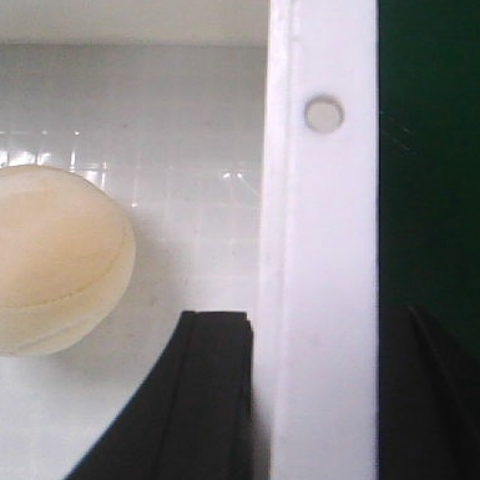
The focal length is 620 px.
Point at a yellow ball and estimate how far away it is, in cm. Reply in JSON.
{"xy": [31, 262], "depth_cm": 24.7}
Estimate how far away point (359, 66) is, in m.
0.099
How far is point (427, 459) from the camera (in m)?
0.077
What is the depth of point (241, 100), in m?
0.332
